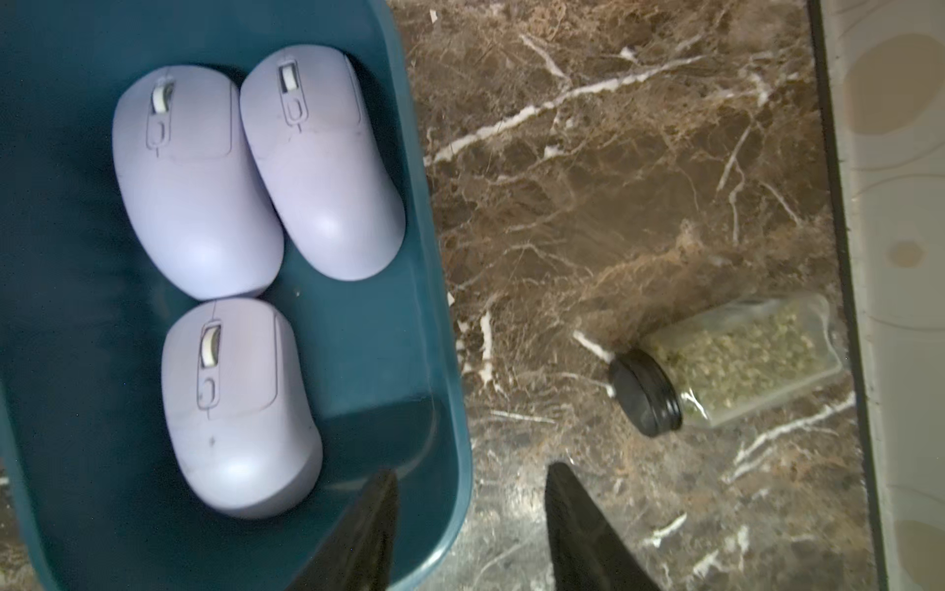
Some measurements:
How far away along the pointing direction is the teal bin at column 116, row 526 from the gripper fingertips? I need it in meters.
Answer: 0.019 m.
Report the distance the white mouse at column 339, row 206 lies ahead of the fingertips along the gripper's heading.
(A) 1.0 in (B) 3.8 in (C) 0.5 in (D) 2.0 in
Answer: (B)
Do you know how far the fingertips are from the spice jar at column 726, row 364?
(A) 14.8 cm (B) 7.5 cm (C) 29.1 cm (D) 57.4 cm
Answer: (A)
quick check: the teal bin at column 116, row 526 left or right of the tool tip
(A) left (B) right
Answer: (A)
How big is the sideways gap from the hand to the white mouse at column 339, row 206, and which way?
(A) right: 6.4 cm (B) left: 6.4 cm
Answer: (B)
